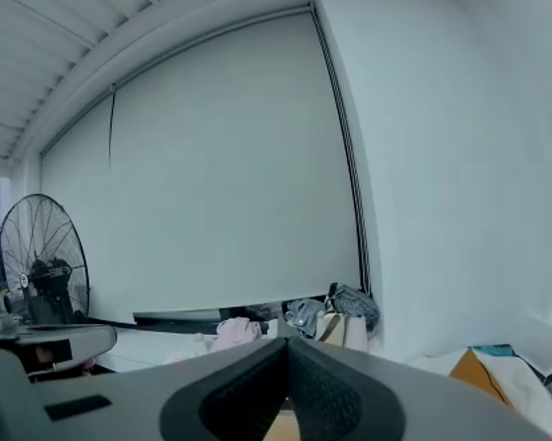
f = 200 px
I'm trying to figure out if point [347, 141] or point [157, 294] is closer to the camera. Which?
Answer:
point [347, 141]
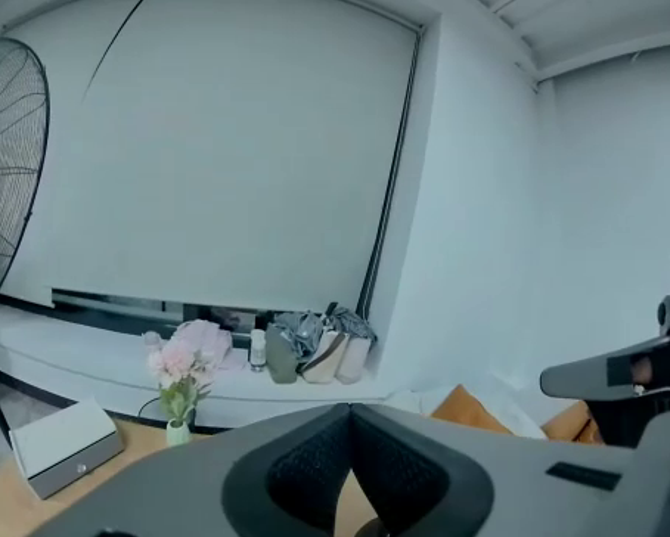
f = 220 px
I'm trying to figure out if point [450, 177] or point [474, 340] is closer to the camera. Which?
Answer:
point [450, 177]
